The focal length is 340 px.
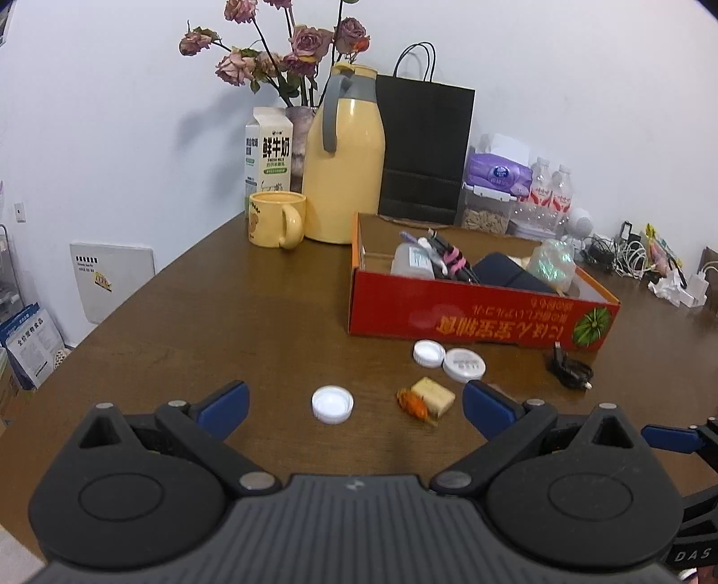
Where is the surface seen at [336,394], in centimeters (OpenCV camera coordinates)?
(-1.5, 7.0, 24.3)

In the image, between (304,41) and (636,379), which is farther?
(304,41)

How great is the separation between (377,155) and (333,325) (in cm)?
32.7

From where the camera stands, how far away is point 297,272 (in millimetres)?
451

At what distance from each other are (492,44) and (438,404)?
0.795 meters

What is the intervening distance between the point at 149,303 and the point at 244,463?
0.352 meters

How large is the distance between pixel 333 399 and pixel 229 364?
101 mm

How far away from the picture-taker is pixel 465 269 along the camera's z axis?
34.6 cm

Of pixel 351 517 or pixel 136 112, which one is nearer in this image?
pixel 351 517

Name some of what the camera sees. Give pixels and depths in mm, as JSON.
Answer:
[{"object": "orange scrap", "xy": [415, 404], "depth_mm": 241}, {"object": "white cap", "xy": [333, 404], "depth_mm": 234}, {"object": "red box", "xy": [475, 315], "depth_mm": 314}, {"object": "table", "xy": [188, 315], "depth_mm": 330}]

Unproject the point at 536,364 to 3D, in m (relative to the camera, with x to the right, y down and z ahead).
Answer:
(0.191, 0.068, 0.315)

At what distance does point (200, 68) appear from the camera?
63.2cm

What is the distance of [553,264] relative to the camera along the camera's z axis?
34.9cm

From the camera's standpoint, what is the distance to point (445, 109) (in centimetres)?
56.9

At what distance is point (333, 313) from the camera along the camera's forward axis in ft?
1.198

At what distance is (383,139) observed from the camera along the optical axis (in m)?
0.528

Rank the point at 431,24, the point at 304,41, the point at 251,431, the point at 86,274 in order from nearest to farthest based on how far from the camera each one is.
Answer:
the point at 251,431 < the point at 304,41 < the point at 431,24 < the point at 86,274

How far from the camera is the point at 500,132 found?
67.1 centimetres
